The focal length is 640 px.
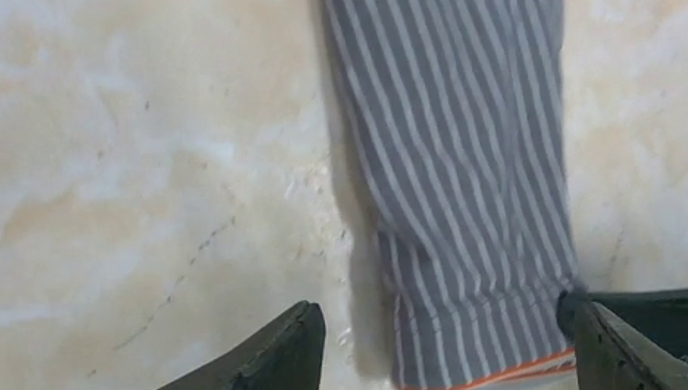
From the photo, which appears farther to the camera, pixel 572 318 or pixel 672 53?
pixel 672 53

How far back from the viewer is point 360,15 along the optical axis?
0.688 ft

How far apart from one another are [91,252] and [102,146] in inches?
1.15

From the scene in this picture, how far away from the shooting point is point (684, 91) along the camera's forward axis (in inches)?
10.82

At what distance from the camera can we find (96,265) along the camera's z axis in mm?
186

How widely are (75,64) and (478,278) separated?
13.4cm

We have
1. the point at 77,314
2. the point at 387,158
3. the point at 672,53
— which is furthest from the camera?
the point at 672,53

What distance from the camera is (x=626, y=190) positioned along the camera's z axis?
25.9 centimetres

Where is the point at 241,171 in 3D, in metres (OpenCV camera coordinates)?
(-0.030, -0.007, 0.201)

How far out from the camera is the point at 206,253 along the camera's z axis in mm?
196

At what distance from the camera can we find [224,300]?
0.197m

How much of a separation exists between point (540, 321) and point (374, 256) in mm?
63

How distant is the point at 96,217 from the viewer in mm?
186

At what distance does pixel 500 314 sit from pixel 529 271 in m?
0.020

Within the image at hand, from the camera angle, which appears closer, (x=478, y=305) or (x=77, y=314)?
(x=77, y=314)

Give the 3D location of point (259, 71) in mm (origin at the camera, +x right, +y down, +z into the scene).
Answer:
(-25, -38, 205)

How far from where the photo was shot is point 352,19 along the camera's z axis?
0.209 metres

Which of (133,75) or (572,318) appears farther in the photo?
(572,318)

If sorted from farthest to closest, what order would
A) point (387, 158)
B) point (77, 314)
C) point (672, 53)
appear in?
point (672, 53) → point (387, 158) → point (77, 314)

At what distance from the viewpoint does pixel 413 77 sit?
213mm

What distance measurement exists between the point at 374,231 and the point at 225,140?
0.056m

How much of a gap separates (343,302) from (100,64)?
3.90 inches

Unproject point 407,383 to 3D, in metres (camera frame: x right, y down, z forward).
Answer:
(0.021, 0.062, 0.205)
